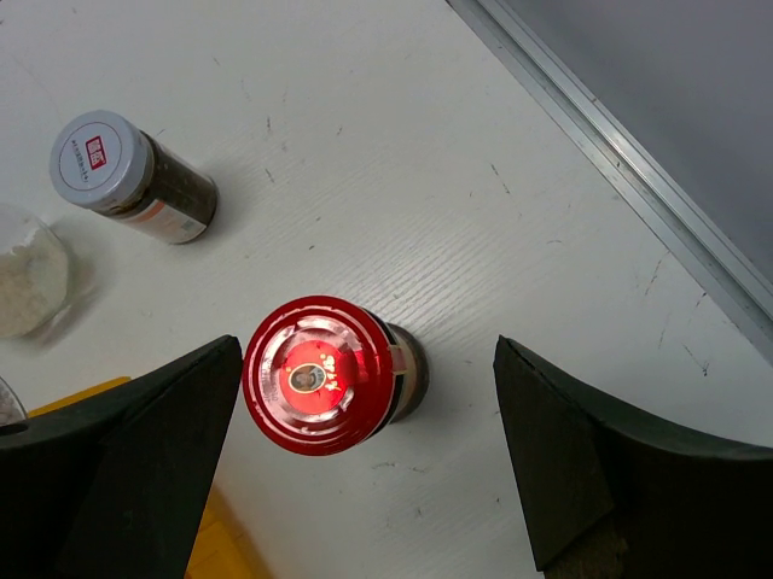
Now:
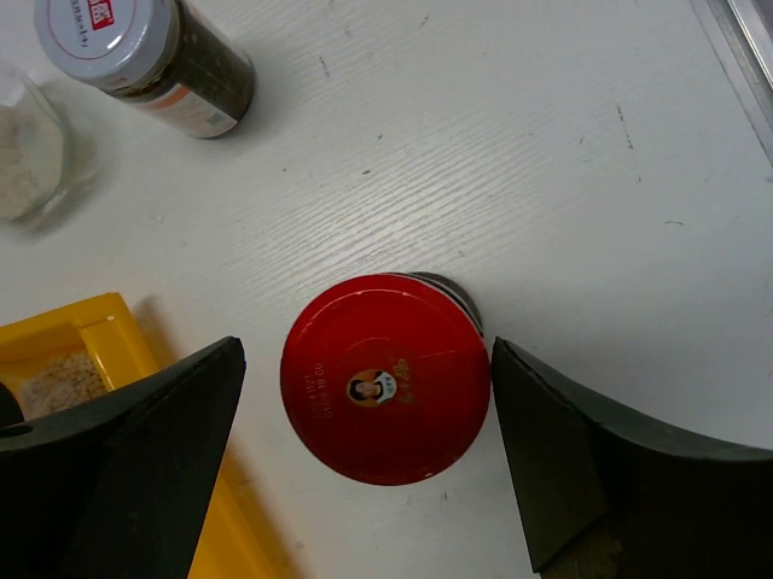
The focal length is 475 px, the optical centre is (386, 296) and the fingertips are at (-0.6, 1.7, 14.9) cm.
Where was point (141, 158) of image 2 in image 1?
[131, 267]
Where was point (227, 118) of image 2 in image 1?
[197, 224]
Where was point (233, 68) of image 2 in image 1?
[198, 185]
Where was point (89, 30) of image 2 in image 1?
[89, 170]
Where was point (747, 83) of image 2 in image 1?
[583, 135]
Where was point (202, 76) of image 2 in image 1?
[174, 193]
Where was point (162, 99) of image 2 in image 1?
[144, 213]
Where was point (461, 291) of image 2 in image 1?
[400, 328]
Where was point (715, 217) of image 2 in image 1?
[582, 232]
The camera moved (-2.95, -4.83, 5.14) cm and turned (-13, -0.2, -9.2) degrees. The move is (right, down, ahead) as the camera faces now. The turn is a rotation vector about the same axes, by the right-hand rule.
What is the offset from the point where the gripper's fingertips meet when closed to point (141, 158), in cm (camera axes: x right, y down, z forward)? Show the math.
Match in image 1: (131, 267)
Lens distortion: small
Corrected for the turn = (131, 267) rotated by (13, 0.2, 9.2) degrees = (137, 113)
Disparity in y = 113 − 158 = -45 px
Pixels from centre = 113 − 296 = -183 px
Depth = (focal length × move down − pixels from centre × move ahead) ÷ disparity = (475 × (-4.83) − (-183) × 5.14) ÷ (-45) = (-2294.25 − (-940.62)) ÷ (-45) = -1353.63 ÷ (-45) = 30.1 cm
Right of the camera ≈ -15.8 cm
Down from the camera ≈ -8.8 cm
From the fingertips = (right, down, depth) − fingertips = (-15.8, -8.8, 30.1) − (-0.6, 1.7, 14.9) = (-15.2, -10.5, 15.2) cm
Is that point where the fingertips would close? no
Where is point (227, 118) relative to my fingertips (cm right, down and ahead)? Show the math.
Match in image 1: (197, 224)
Lens distortion: small
Corrected for the turn = (197, 224) rotated by (13, 0.2, 9.2) degrees = (209, 76)
Disparity in y = 76 − 118 = -42 px
Pixels from centre = 76 − 296 = -220 px
Depth = (focal length × move down − pixels from centre × move ahead) ÷ disparity = (475 × (-4.83) − (-220) × 5.14) ÷ (-42) = (-2294.25 − (-1130.8)) ÷ (-42) = -1163.45 ÷ (-42) = 27.7 cm
Right of the camera ≈ -9.3 cm
Down from the camera ≈ -10.5 cm
From the fingertips = (right, down, depth) − fingertips = (-9.3, -10.5, 27.7) − (-0.6, 1.7, 14.9) = (-8.7, -12.2, 12.8) cm
Is that point where the fingertips would close? no
